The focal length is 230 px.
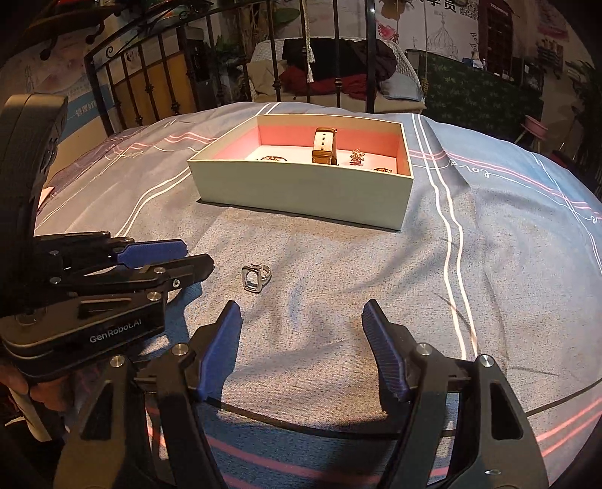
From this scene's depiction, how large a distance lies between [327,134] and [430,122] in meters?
0.315

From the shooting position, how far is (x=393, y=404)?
0.253ft

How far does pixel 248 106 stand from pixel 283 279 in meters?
0.465

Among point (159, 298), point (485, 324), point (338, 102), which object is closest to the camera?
point (159, 298)

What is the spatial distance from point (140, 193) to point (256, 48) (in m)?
1.712

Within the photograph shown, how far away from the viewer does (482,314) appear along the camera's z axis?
0.109m

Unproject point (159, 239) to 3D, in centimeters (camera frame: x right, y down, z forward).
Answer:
(-12.6, -0.3, 18.1)

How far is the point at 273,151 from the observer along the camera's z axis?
29.6 cm

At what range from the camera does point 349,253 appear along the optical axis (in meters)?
0.157

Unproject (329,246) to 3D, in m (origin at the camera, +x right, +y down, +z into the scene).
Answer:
(0.020, 0.003, 0.163)

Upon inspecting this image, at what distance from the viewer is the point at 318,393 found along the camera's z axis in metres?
0.084

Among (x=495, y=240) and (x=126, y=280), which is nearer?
(x=126, y=280)

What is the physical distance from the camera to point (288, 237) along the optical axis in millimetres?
173

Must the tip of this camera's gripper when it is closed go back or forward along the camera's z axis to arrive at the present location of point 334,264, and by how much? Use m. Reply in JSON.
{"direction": "forward", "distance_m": 0.021}

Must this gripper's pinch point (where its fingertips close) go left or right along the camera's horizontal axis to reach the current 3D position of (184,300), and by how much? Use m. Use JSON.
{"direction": "left", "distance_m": 0.077}

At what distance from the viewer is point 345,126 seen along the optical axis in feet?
0.856

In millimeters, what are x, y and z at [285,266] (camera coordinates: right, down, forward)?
(-10, 16, 152)

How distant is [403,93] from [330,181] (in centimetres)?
136.7

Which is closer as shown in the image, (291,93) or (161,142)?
(161,142)

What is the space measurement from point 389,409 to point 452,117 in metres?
2.586

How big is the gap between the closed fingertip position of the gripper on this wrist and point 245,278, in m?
0.044

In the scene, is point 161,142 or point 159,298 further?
point 161,142

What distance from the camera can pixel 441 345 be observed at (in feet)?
0.321

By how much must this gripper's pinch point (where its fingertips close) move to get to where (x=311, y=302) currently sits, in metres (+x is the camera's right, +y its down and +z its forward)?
(0.006, -0.002, 0.002)

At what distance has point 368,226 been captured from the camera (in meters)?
0.177

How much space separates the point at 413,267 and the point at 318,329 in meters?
0.073

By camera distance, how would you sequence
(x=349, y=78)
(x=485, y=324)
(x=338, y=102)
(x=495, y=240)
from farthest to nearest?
1. (x=349, y=78)
2. (x=338, y=102)
3. (x=495, y=240)
4. (x=485, y=324)
